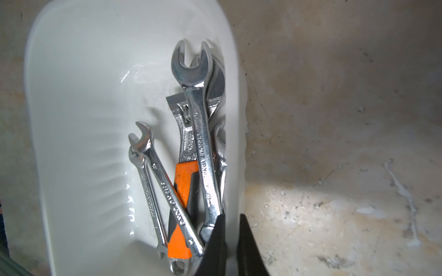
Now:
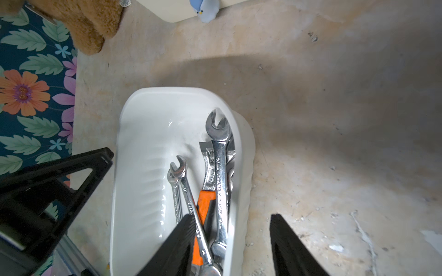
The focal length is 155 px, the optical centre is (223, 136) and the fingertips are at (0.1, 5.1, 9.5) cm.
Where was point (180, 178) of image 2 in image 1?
[145, 153]
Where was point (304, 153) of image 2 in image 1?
[321, 95]
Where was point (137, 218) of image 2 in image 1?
[92, 217]
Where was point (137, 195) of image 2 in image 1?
[85, 185]
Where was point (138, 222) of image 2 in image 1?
[95, 221]
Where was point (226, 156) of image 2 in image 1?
[207, 108]
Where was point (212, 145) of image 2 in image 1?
[185, 97]
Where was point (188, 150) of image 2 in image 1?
[153, 116]
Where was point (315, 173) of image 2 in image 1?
[335, 121]
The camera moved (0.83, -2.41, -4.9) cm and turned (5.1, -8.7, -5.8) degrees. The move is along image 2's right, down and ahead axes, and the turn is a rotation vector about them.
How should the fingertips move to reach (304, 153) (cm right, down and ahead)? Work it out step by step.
In image 1: (321, 95)
Lens distortion: small
With the camera's turn undone = (321, 95) rotated by (-5.1, 8.7, 5.8) degrees = (359, 118)
Shift in x = 359 − 304 = 55 px
Pixels from centre = 359 − 223 = 136 px
Depth = (focal length × move right − pixels from centre × move ahead) ÷ shift = (155 × 0.83 − 136 × (-4.9)) ÷ 55 = (128.65 − (-666.4)) ÷ 55 = 795.05 ÷ 55 = 14.5 cm
Right of the camera = (x − centre x) × depth ÷ focal length = (304 − 223) × 14.5 ÷ 155 = 7.6 cm
Down from the camera = (y − centre y) × depth ÷ focal length = (153 − 136) × 14.5 ÷ 155 = 1.6 cm
From the fingertips = (right, down, depth) − fingertips = (7.6, 1.6, 14.5) − (0.1, 5.1, 9.5) = (7.5, -3.5, 5.0) cm
Is that point where the fingertips would close? no
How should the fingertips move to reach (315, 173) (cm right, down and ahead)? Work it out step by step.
In image 1: (335, 121)
Lens distortion: small
With the camera's turn undone = (335, 121) rotated by (-5.1, 8.7, 5.8) degrees = (376, 148)
Shift in x = 376 − 315 = 61 px
Pixels from centre = 376 − 223 = 153 px
Depth = (focal length × move right − pixels from centre × move ahead) ÷ shift = (155 × 0.83 − 153 × (-4.9)) ÷ 61 = (128.65 − (-749.7)) ÷ 61 = 878.35 ÷ 61 = 14.4 cm
Right of the camera = (x − centre x) × depth ÷ focal length = (315 − 223) × 14.4 ÷ 155 = 8.5 cm
Down from the camera = (y − centre y) × depth ÷ focal length = (173 − 136) × 14.4 ÷ 155 = 3.4 cm
From the fingertips = (right, down, depth) − fingertips = (8.5, 3.4, 14.4) − (0.1, 5.1, 9.5) = (8.4, -1.7, 4.9) cm
Is that point where the fingertips would close? no
